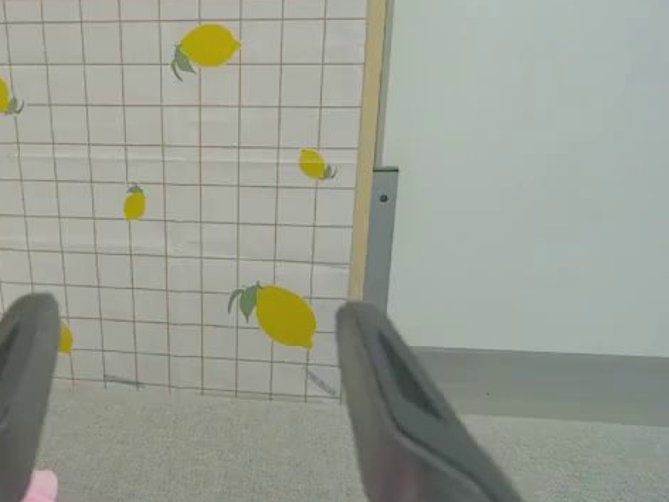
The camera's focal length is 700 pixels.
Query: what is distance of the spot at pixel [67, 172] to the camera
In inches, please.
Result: It's roughly 34.9 inches from the lens.
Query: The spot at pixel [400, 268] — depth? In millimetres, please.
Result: About 1136 millimetres from the camera.
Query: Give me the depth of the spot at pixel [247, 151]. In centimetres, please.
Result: About 88.7 centimetres.
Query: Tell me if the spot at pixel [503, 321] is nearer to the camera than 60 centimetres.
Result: No
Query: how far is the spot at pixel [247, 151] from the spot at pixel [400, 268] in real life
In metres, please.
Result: My estimate is 0.358 metres.
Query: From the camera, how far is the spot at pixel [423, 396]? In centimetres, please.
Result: 9.4 centimetres.
